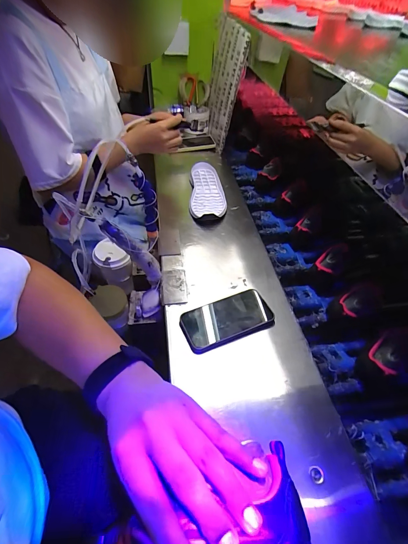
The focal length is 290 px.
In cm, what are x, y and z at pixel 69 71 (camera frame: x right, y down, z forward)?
(-28.9, -43.1, 61.6)

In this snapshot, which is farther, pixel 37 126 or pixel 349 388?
pixel 37 126

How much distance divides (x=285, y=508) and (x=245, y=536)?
3.8cm

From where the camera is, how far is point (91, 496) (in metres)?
0.415

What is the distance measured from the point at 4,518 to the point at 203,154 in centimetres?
104.8

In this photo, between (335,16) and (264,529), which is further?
(335,16)

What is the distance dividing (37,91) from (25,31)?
3.82 inches

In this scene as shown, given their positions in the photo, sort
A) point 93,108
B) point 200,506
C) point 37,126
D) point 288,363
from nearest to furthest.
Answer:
1. point 200,506
2. point 288,363
3. point 37,126
4. point 93,108

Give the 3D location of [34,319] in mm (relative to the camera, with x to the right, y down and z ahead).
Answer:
(-197, 55, 334)

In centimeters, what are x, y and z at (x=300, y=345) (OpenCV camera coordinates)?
(16.9, 12.9, 50.1)

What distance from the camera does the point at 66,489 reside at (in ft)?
1.382

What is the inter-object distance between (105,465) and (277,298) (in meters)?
0.403

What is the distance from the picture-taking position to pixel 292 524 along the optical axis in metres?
0.202

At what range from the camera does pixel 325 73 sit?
48.02 inches

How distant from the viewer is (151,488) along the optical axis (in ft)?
0.622

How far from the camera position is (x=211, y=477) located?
19.5cm

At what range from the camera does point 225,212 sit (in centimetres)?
74.8

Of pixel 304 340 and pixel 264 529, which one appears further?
pixel 304 340

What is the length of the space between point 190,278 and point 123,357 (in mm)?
310

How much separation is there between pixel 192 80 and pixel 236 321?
1134 mm

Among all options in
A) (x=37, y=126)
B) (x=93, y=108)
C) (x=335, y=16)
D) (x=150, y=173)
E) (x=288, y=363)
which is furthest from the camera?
(x=335, y=16)

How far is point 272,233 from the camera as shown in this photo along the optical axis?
2.593ft

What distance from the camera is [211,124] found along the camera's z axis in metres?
1.130
